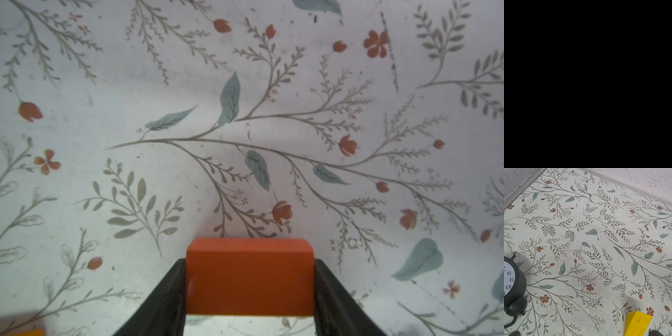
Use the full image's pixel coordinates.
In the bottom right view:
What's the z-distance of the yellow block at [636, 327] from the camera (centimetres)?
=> 23 centimetres
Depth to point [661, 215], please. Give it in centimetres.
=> 40 centimetres
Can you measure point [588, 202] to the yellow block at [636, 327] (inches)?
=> 12 inches
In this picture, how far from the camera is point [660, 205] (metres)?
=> 0.42 metres
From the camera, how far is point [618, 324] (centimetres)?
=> 24 centimetres
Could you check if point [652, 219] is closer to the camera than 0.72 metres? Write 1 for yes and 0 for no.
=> 1
